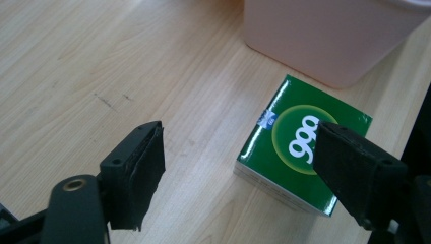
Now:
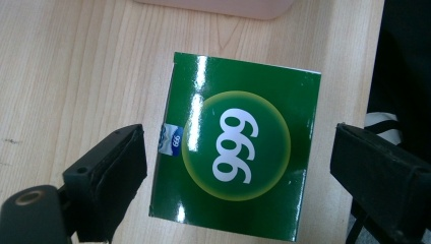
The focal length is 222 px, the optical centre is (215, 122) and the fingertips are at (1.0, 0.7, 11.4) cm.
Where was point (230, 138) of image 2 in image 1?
[306, 132]
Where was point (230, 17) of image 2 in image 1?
[307, 77]
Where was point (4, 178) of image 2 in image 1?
[109, 119]
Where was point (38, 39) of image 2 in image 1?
[176, 44]
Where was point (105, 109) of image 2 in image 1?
[199, 101]
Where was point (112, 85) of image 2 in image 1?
[211, 89]
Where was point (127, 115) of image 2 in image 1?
[213, 111]
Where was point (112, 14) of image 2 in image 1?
[229, 48]
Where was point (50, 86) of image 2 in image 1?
[169, 74]
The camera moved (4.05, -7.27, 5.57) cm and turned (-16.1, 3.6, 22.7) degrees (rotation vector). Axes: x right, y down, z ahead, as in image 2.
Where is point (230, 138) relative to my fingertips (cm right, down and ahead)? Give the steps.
Match in image 1: (306, 132)
Lens distortion: small
Without the rotation = (306, 132) rotated by (16.1, -3.6, -22.7) degrees = (279, 36)
Shift in y = 36 - 138 = -102 px
Pixels from centre = 36 - 122 = -86 px
Depth = (focal length * move down - pixels from centre * move ahead) / shift = (222 * (-7.27) - (-86) * 5.57) / (-102) = (-1613.94 - (-479.02)) / (-102) = -1134.92 / (-102) = 11.1 cm
Right of the camera = (x - centre x) * depth / focal length = (230 - 215) * 11.1 / 222 = 0.8 cm
Down from the camera = (y - centre y) * depth / focal length = (138 - 122) * 11.1 / 222 = 0.8 cm
Offset = (right, down, depth) - fingertips = (0.8, 0.8, 11.1) - (1.0, 0.7, 11.4) = (-0.2, 0.1, -0.3) cm
Between the fingers? yes
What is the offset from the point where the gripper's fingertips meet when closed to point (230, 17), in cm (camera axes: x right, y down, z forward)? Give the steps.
Match in image 1: (307, 77)
Lens distortion: small
Without the rotation = (307, 77) rotated by (16.1, -3.6, -22.7) degrees = (262, -25)
Shift in y = -25 - 17 = -42 px
Pixels from centre = -25 - 122 = -147 px
Depth = (focal length * move down - pixels from centre * move ahead) / shift = (222 * (-7.27) - (-147) * 5.57) / (-42) = (-1613.94 - (-818.79)) / (-42) = -795.15 / (-42) = 18.9 cm
Right of the camera = (x - centre x) * depth / focal length = (230 - 215) * 18.9 / 222 = 1.3 cm
Down from the camera = (y - centre y) * depth / focal length = (17 - 122) * 18.9 / 222 = -8.9 cm
Offset = (right, down, depth) - fingertips = (1.3, -8.9, 18.9) - (1.0, 0.7, 11.4) = (0.3, -9.6, 7.5) cm
Between the fingers? no
